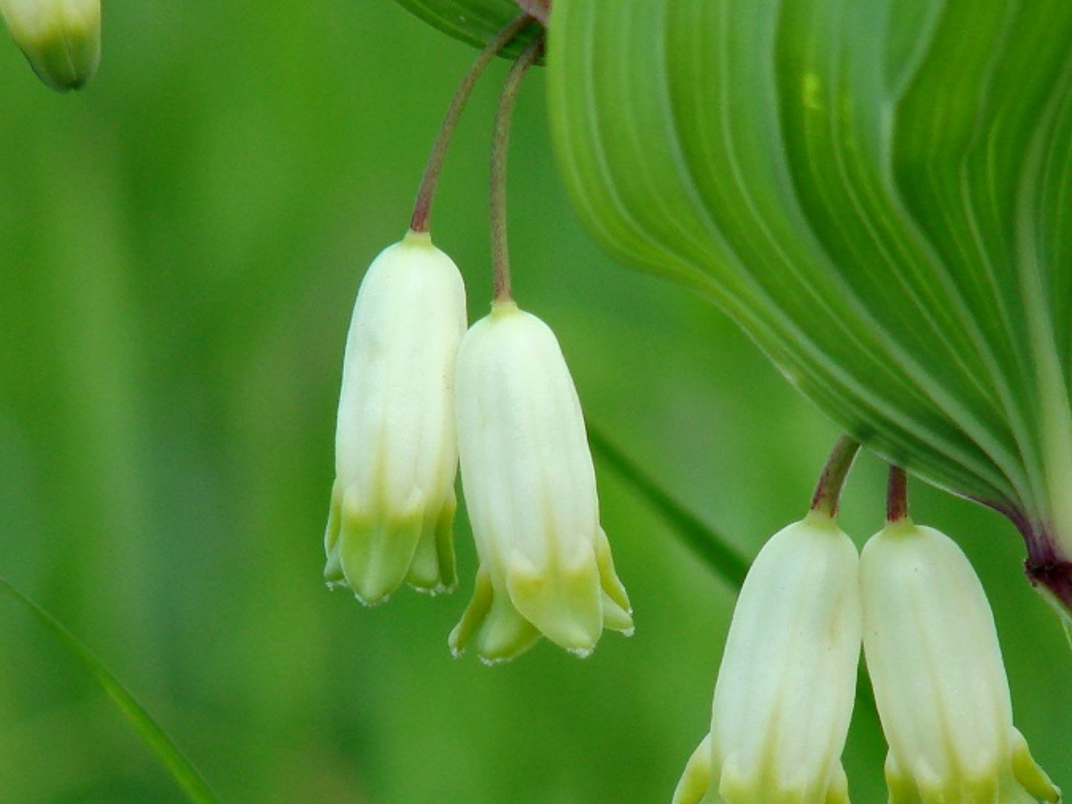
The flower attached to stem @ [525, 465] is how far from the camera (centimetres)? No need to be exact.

15 cm.

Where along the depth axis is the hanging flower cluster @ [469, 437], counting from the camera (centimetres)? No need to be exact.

15 cm.

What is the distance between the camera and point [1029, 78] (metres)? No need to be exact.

0.12 m.

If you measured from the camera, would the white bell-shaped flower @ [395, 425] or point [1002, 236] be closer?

Point [1002, 236].

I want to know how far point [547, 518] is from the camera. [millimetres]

148 mm.

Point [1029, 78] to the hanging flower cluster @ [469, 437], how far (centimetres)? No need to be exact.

4 cm.

